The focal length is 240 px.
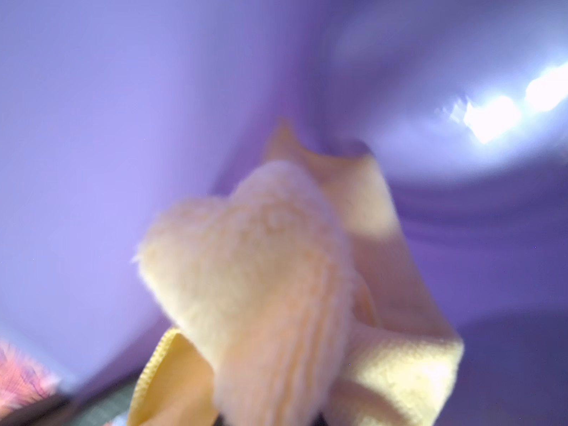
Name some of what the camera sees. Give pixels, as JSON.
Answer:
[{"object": "yellow cloth", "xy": [266, 258]}]

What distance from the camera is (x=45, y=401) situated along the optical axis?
0.293 ft

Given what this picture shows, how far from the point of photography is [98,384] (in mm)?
91

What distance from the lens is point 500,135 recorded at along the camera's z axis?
0.149 meters

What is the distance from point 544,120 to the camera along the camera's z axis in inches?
5.43

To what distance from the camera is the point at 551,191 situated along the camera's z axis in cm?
15.1

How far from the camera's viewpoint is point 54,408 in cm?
8.8

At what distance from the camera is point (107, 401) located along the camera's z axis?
0.296 feet
